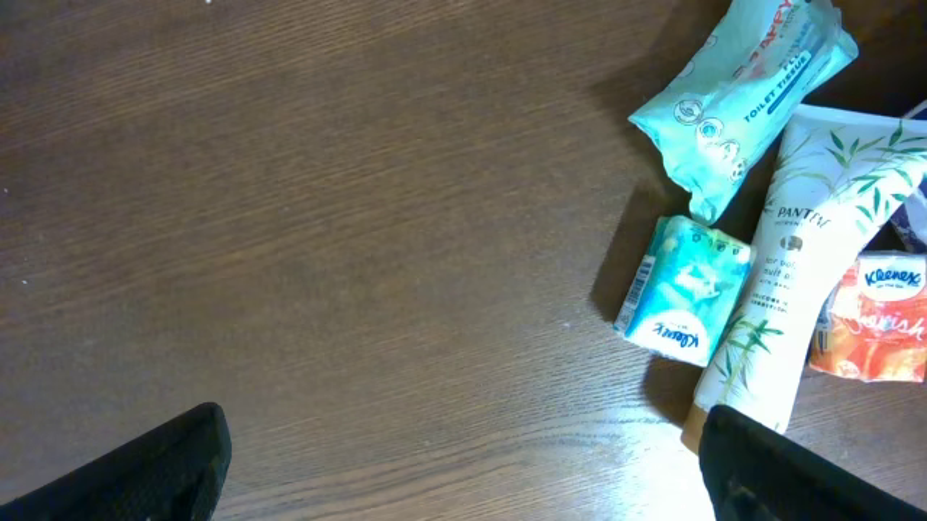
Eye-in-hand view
(1) To stop the teal tissue pack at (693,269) from being pushed sideways into the tube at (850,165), which side of the teal tissue pack should a stopper go on, left or right, as the camera sees it?
Solution: right
(2) Pushing the teal tissue pack rightward: does that bring it nearer the image centre?
Solution: no
(3) If every pixel's x were replaced by width minus x, which side would the tube land on, left or right?
Solution: left
